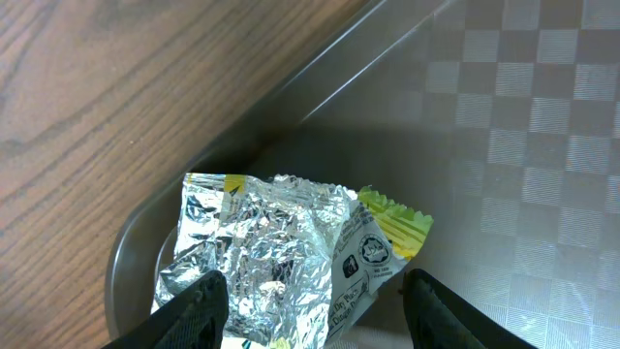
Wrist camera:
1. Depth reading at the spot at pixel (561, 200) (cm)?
11.2 cm
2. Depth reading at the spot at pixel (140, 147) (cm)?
16.2 cm
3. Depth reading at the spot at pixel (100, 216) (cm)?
16.5 cm
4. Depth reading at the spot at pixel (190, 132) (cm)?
15.4 cm
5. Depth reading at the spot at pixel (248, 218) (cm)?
11.6 cm
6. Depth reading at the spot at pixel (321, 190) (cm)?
11.7 cm
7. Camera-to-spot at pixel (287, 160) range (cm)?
14.0 cm
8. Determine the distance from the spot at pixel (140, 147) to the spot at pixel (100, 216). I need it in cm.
4.3 cm
